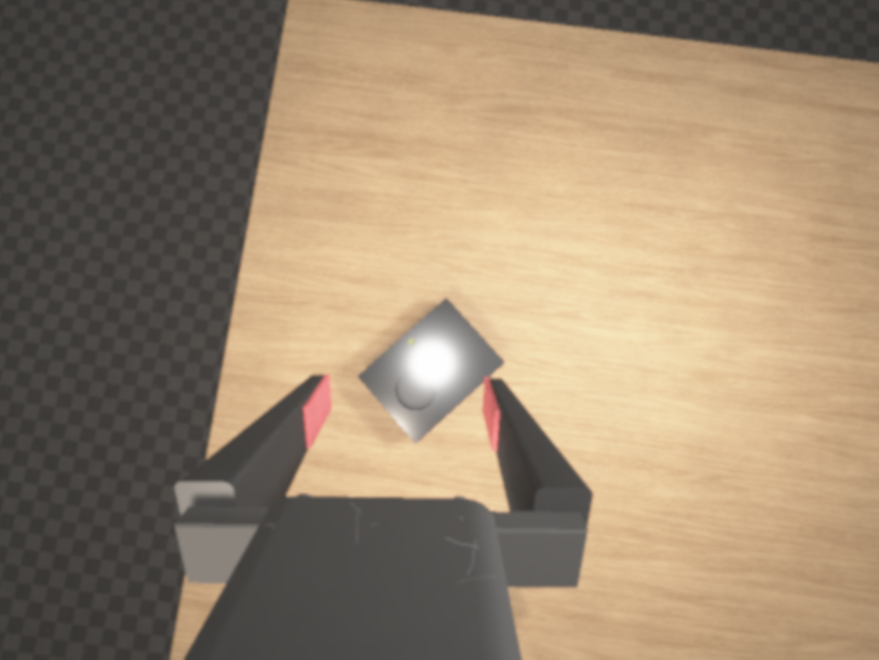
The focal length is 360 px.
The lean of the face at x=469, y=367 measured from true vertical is 90 degrees.
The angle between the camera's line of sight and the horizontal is 85 degrees.
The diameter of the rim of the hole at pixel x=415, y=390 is 0.05m.
